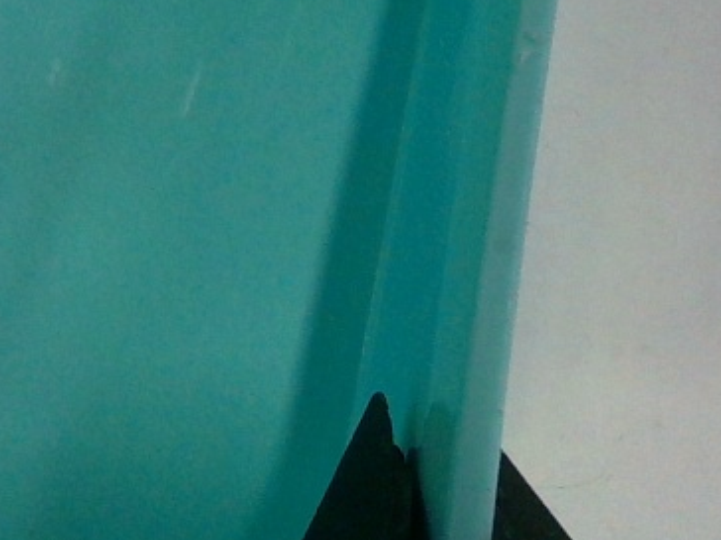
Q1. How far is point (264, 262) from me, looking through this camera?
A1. 18.2 cm.

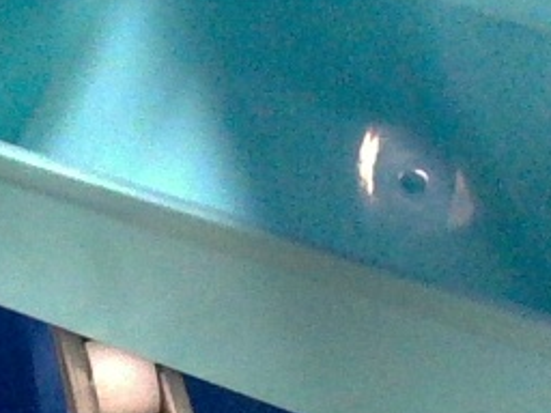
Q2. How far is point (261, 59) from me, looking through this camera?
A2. 37.1 cm.

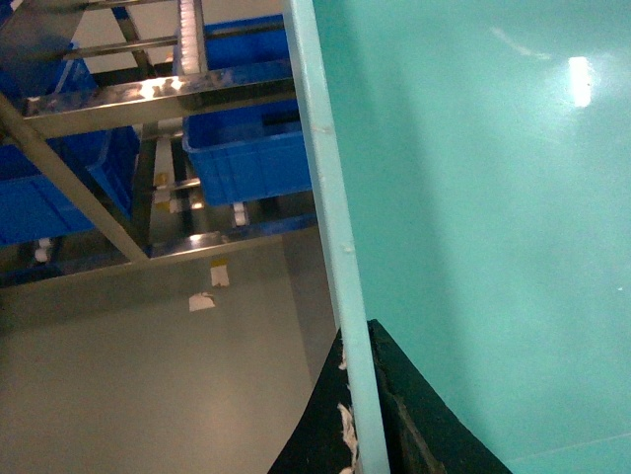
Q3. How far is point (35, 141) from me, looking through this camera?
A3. 52.2 cm.

